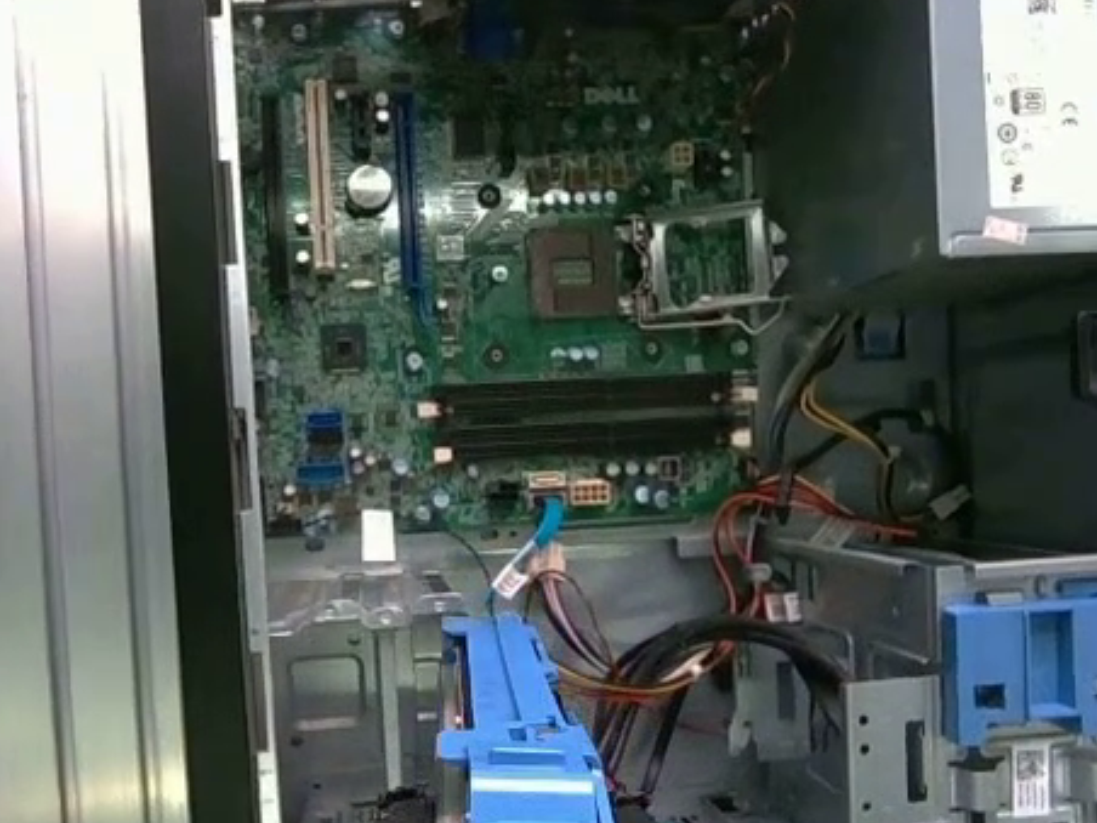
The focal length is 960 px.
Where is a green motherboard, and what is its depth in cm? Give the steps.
Pixel: (472, 358)
Endpoints: (496, 59), (514, 523)
Apparent size = √((514 − 496)² + (523 − 59)²) = 464 px
Real size ≈ 21.8 cm
Depth = focal length × real size ÷ apparent size = 960 × 21.8 ÷ 464 = 45.1 cm
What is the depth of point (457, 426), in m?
0.447
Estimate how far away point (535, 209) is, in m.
0.452
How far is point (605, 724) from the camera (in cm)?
42.0
